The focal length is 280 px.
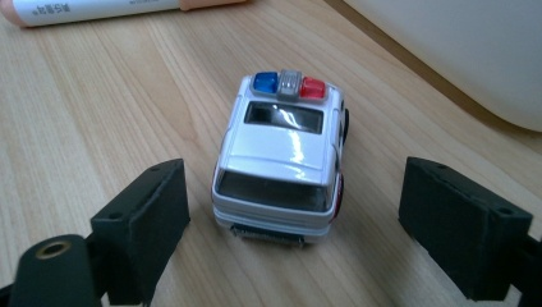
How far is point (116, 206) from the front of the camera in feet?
0.201

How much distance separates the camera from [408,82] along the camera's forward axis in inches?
5.25

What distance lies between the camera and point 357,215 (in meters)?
0.102

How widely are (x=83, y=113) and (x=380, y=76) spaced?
139 mm

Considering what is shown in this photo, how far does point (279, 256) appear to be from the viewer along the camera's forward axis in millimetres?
95

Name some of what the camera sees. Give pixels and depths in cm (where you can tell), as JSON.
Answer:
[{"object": "small white toy police car", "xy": [281, 157], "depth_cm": 7.5}, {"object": "peach cap", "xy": [202, 3]}]

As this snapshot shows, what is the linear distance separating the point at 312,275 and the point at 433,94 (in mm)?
100

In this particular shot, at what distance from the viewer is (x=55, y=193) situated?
10.5 cm

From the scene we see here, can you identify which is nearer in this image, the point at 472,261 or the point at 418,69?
the point at 472,261

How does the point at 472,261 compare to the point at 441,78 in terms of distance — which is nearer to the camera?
the point at 472,261

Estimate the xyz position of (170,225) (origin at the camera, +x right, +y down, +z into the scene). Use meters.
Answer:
(-0.027, 0.019, 0.074)

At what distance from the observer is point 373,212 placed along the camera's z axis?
10.2cm

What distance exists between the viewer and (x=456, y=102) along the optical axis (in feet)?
0.418

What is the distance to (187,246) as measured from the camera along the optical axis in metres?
0.096

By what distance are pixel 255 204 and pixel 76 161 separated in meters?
0.083

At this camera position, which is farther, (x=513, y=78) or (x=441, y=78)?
(x=441, y=78)

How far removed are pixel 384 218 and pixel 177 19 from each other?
0.484ft

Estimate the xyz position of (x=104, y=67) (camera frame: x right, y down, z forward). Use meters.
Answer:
(-0.083, -0.043, 0.138)
